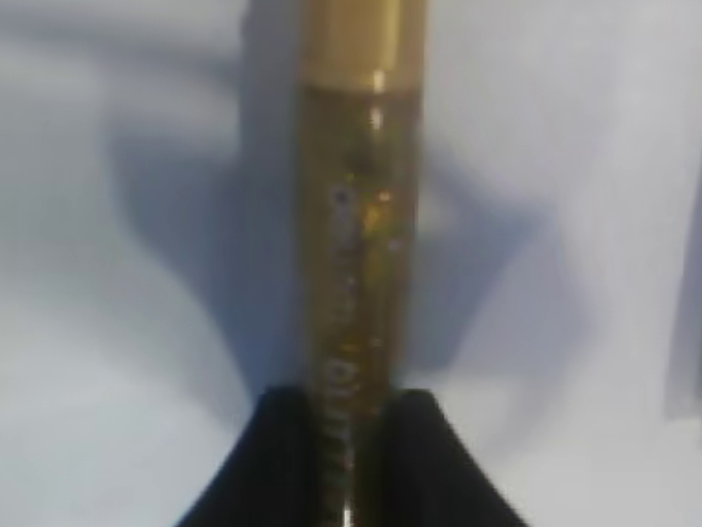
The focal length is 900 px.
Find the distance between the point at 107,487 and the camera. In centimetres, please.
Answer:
I'd estimate 12.5 cm.
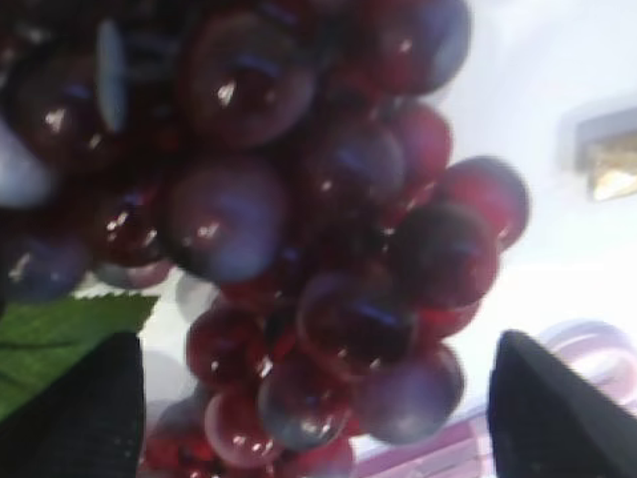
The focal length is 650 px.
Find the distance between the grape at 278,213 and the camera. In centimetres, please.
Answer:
I'd estimate 8.8 cm.
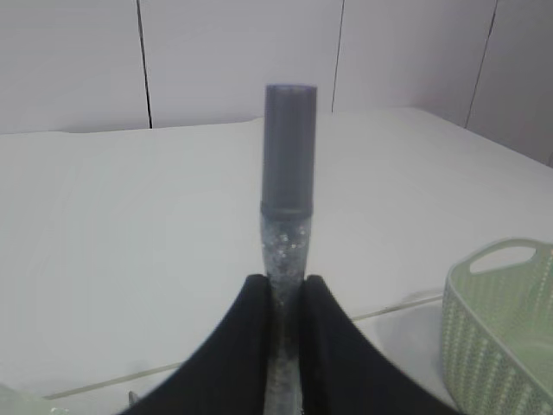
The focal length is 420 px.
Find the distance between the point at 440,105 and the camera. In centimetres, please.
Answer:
I'd estimate 107.2 cm.
